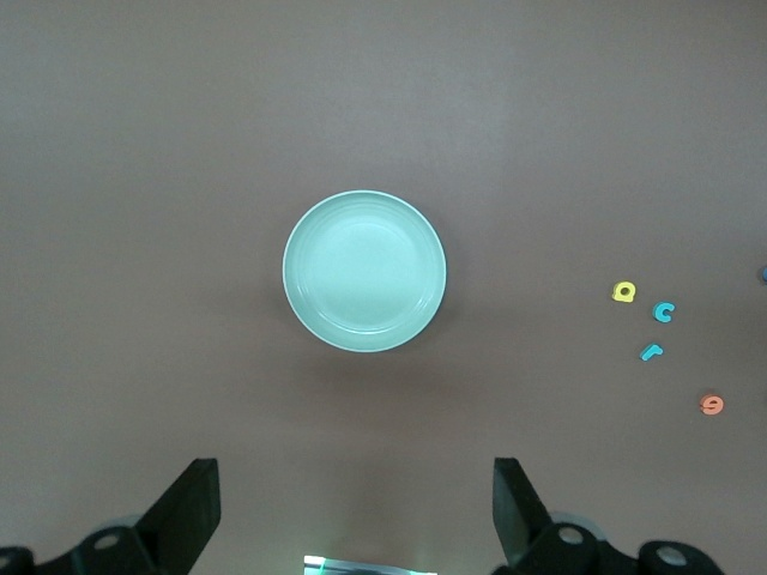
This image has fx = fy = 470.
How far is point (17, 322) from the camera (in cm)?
62.1
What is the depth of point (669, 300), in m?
0.578
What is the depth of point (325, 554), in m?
0.678
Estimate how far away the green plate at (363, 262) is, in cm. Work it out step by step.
Physical size ≈ 19.7 cm
Opposite edges: (283, 271), (445, 271)
Size in pixels = 445 - 283 = 162 px
Depth = focal length × physical size / size in pixels = 470 × 19.7 / 162 = 57.2 cm
